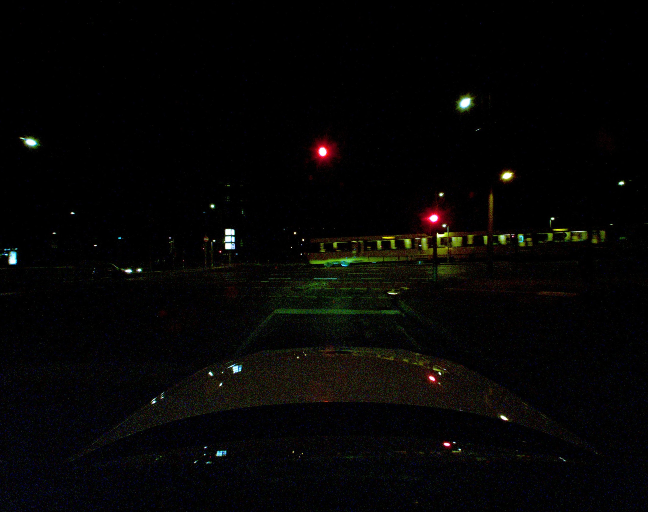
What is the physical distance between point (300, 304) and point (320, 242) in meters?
21.3

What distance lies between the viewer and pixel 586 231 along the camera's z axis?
1020 inches

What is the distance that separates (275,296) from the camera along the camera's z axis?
8.93 m

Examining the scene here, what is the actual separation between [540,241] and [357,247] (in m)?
21.0

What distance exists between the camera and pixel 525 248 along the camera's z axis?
26.5 m

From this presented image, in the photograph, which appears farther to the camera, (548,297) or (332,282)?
(332,282)

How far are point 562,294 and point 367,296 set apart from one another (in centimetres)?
602

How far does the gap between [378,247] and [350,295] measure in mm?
19483

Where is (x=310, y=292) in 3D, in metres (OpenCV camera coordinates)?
(-0.75, 1.55, 9.99)

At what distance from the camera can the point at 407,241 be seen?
2759 cm

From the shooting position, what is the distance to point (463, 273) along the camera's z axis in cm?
1719

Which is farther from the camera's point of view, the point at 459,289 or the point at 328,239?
the point at 328,239

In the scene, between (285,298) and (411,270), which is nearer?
(285,298)

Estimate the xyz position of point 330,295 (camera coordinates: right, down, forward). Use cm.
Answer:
(9, 154, 914)

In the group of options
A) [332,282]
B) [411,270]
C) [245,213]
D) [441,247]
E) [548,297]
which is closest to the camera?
[548,297]

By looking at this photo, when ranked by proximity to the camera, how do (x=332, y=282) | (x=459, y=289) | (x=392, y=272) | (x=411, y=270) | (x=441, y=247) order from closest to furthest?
1. (x=459, y=289)
2. (x=332, y=282)
3. (x=392, y=272)
4. (x=411, y=270)
5. (x=441, y=247)

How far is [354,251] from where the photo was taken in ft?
92.2

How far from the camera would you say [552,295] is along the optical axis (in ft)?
24.1

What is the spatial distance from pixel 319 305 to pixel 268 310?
1.59 m

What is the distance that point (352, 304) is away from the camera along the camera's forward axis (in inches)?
294

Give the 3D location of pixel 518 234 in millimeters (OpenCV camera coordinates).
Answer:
(20787, -2201, 26599)

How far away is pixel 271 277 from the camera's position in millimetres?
17467

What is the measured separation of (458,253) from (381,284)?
736 inches
